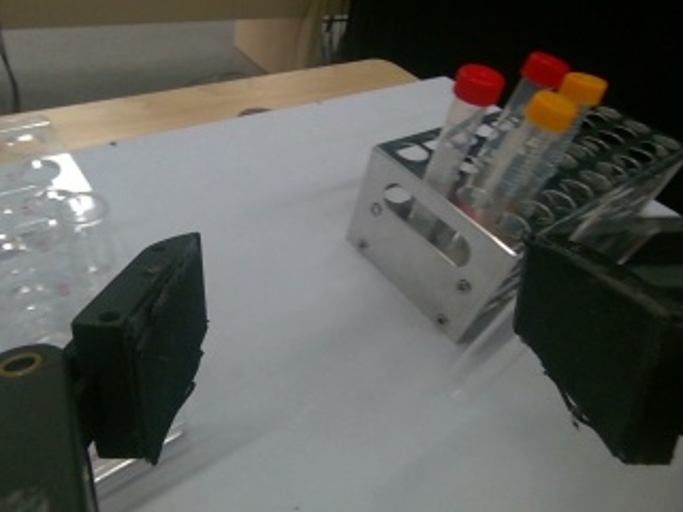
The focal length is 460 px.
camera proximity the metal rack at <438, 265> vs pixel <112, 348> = Pixel <112, 348>.
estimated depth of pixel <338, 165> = 0.381 metres.
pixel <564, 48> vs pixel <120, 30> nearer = Pixel <564, 48>.
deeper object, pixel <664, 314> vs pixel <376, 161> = Pixel <376, 161>.
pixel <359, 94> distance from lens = 0.484 metres.
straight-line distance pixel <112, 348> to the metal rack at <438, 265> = 0.218 metres.
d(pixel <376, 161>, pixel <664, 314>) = 0.216 metres.
